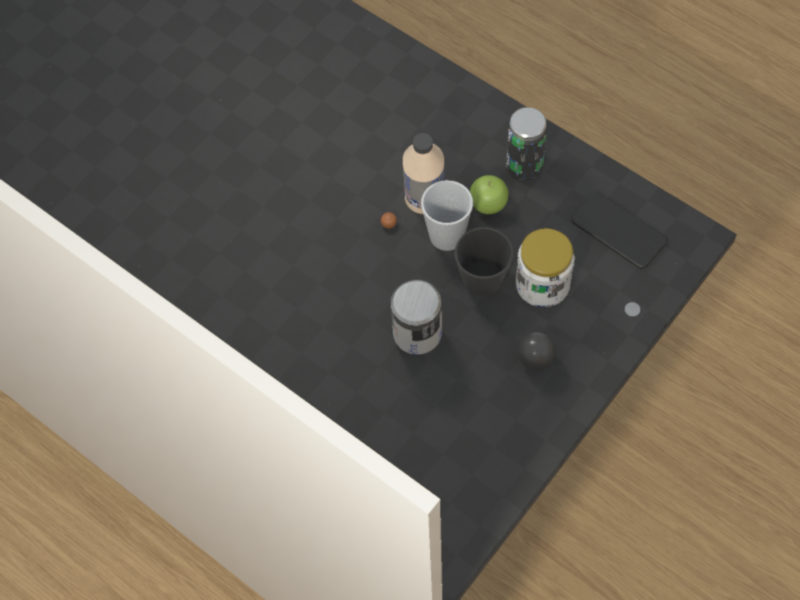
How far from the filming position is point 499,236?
84.23 inches

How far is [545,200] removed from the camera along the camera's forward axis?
2.252 metres

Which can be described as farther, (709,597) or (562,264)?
(709,597)

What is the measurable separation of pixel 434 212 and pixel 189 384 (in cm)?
62.2

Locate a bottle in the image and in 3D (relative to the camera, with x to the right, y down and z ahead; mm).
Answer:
(421, 169), at (33, -199, 2142)

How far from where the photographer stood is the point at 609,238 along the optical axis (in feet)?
7.241

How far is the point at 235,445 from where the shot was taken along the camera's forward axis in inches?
71.68

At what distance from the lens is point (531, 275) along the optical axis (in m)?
2.088

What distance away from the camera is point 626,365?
2116mm

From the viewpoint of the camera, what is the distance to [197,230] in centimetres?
224.8

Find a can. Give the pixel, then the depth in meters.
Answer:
(416,317), 2.041 meters

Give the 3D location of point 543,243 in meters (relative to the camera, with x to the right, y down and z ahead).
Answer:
(0.214, -0.084, 2.091)

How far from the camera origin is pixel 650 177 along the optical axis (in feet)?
10.279

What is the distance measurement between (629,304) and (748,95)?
1250mm

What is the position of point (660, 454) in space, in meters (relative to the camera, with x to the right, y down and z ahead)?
(0.527, 0.312, 2.834)

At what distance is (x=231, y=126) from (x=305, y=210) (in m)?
0.210

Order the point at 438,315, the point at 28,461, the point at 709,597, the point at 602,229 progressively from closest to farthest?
the point at 438,315
the point at 602,229
the point at 709,597
the point at 28,461

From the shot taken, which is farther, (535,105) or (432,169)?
(535,105)

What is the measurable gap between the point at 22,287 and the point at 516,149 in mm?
779
